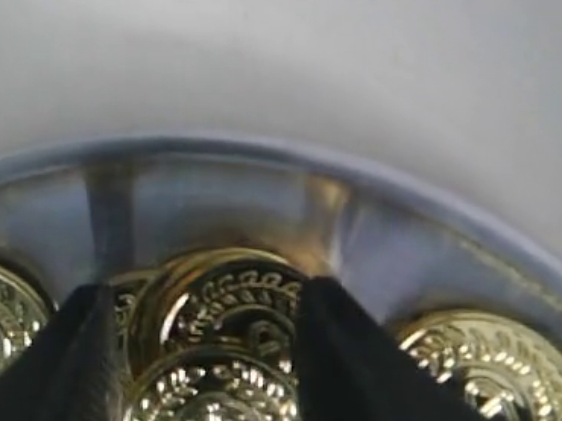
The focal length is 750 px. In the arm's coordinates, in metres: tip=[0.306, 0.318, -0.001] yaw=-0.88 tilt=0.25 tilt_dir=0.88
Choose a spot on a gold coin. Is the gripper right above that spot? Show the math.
Gold coin: pixel (509, 373)
Going straight down, the gripper lands at: (204, 340)
Error right in the picture ≈ 0.048 m
Error up in the picture ≈ -0.003 m
Picture right, in the arm's axes = (cos(yaw), sin(yaw)) = (cos(-0.88), sin(-0.88)) = (0.637, -0.771)
Picture up, in the arm's axes = (-sin(yaw), cos(yaw)) = (0.771, 0.637)
Move = error right × picture right + error up × picture up = 0.048 × (0.637, -0.771) + (-0.003) × (0.771, 0.637) = (0.028, -0.039) m
Target = tip + move = (0.306, 0.318) + (0.028, -0.039) = (0.334, 0.279) m
Length of the move = √(0.028² + (-0.039)²) = 0.048 m
Lined up (within 0.02 m)? 0.048 ≥ 0.02, so no
